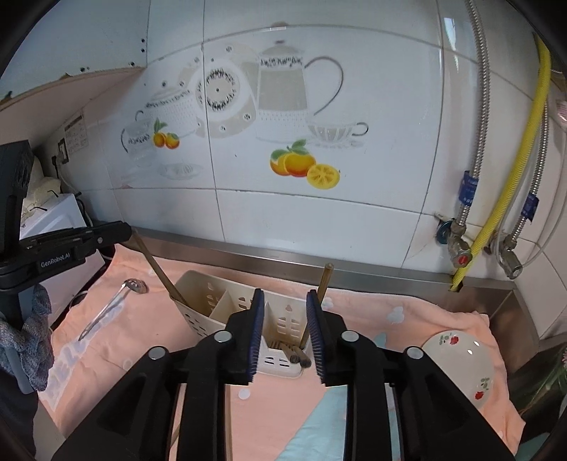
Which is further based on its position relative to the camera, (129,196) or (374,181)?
(129,196)

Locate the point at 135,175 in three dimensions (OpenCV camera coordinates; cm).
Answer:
(-31.7, -14.2, 37.5)

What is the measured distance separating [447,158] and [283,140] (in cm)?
23.3

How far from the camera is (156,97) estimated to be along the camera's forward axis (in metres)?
0.266

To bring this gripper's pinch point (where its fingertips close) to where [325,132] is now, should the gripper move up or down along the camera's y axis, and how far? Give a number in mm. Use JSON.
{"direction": "up", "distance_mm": 178}

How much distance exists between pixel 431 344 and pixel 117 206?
0.785 m

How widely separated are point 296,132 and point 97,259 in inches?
25.11

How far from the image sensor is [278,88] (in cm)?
23.3

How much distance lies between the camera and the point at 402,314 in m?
0.355

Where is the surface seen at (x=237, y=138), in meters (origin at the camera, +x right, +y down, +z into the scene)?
(-0.066, -0.149, 0.289)

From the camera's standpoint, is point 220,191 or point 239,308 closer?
point 239,308

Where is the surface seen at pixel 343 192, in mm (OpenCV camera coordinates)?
(87, -70, 298)

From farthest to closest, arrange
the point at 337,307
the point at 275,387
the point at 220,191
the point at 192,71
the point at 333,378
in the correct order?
the point at 337,307 → the point at 220,191 → the point at 275,387 → the point at 192,71 → the point at 333,378

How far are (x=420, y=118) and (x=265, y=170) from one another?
232 millimetres

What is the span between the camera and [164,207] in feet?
1.335

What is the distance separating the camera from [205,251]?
408 millimetres

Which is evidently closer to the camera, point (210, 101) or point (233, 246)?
point (210, 101)

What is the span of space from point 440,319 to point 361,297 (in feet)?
0.571

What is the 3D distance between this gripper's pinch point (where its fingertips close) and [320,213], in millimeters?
221

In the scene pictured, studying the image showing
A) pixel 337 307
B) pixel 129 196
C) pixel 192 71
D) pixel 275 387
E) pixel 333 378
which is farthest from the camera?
pixel 129 196

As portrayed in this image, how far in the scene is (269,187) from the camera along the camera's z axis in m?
0.324

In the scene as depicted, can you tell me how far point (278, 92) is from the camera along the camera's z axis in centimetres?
23.6

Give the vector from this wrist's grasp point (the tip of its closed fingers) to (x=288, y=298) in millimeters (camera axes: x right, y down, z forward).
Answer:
(6, 37, 143)

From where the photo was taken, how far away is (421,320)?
33.8 centimetres

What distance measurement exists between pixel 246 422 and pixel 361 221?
0.356m

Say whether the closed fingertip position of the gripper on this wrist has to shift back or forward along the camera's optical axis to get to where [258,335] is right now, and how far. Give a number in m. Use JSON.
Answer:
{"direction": "back", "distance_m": 0.041}

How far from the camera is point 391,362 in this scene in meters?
0.063
